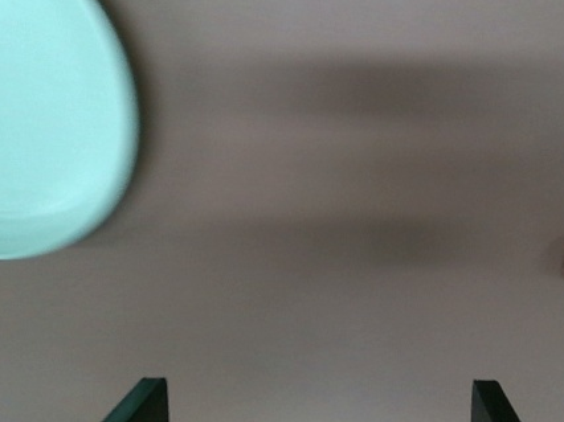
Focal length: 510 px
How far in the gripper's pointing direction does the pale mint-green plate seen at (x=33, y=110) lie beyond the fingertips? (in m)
0.132 meters
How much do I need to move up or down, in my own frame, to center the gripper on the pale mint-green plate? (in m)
0.100 meters up
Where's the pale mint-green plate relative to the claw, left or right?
Left
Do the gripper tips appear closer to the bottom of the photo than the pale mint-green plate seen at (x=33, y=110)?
Yes
